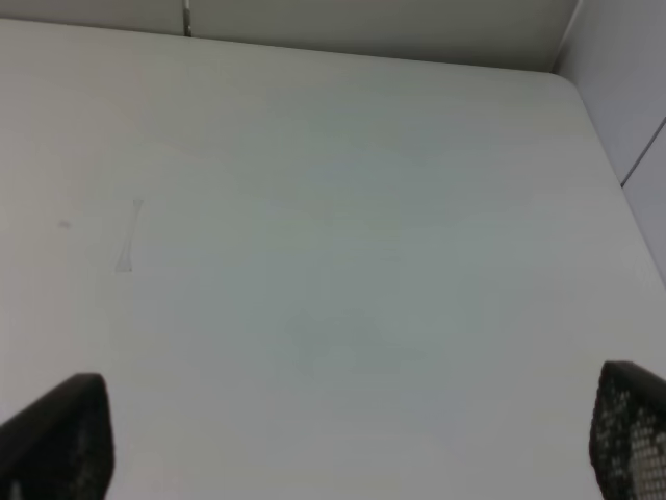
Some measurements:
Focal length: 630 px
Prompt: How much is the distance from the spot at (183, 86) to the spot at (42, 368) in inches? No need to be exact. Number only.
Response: 12

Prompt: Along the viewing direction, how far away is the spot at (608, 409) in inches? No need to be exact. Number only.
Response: 4

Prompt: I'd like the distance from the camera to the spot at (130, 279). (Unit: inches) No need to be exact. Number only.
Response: 18

